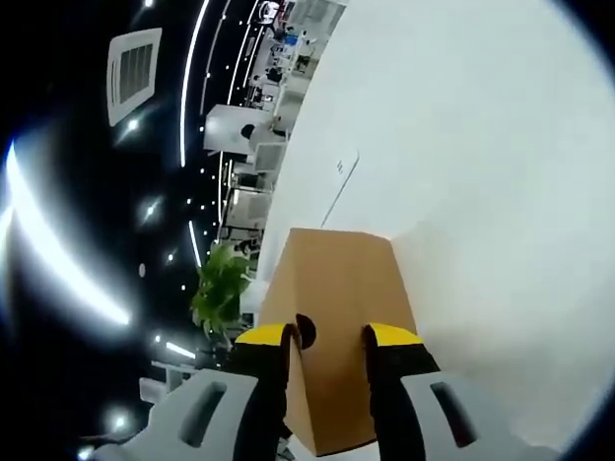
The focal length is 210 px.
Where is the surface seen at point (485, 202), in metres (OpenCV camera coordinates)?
(0.109, -0.018, 0.093)

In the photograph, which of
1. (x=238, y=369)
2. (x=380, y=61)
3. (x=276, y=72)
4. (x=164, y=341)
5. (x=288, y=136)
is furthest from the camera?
(x=276, y=72)

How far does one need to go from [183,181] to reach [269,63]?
3.857 metres

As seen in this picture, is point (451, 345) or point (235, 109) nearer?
point (451, 345)

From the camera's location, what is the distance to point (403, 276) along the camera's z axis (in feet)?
0.519

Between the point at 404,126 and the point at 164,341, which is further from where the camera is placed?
the point at 164,341

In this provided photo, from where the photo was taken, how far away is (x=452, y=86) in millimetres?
108

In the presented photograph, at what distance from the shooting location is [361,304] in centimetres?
12.3

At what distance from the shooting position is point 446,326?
108mm

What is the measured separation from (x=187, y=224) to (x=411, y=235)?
537.3cm

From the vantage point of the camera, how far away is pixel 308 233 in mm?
147

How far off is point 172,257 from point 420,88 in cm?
507.8

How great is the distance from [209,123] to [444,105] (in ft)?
18.862

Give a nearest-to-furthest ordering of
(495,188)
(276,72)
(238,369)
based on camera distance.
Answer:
1. (238,369)
2. (495,188)
3. (276,72)

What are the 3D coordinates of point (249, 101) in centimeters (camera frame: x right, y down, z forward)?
(-168.9, -365.3, 495.9)

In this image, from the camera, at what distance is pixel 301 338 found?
10.1cm

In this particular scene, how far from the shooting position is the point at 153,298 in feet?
10.708

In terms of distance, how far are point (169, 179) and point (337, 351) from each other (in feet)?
15.291

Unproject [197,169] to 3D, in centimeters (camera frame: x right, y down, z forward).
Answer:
(-284.6, -155.4, 467.7)

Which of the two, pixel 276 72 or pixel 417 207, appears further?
pixel 276 72

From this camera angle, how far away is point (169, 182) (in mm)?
3566

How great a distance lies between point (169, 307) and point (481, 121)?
17.389ft

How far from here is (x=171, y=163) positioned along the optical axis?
3.514m
